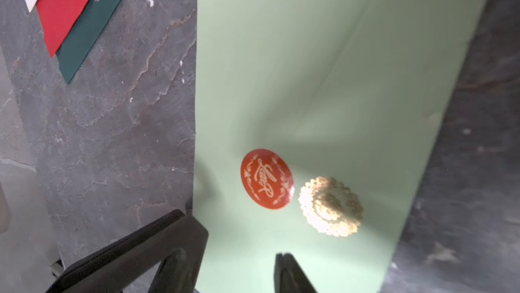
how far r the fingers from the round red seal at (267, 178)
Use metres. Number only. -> 0.042
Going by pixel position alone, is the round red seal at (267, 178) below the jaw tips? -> no
